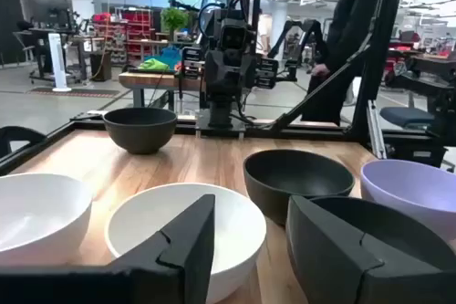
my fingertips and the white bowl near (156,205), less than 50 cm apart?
yes

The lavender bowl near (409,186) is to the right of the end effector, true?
yes

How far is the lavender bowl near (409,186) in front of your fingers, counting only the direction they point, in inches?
12.4 in

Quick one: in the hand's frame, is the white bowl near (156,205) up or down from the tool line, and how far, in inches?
down 4.3 in

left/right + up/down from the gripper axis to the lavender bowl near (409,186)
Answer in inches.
right 10.4 in, down 5.5 in

